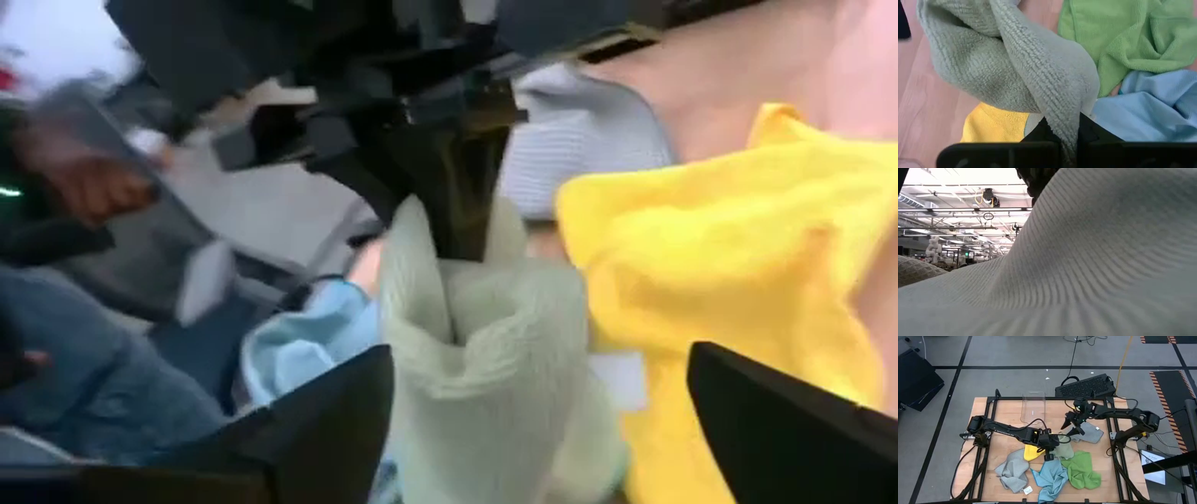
Tell me the sideways offset of the towel at (483, 361) relative to the end effector. Reply in plain English.
Answer:
13 millimeters left or so.
Teleop check — nudging the hand 46 millimeters forward, would it still be short of the towel at (483, 361)?
Answer:
nope
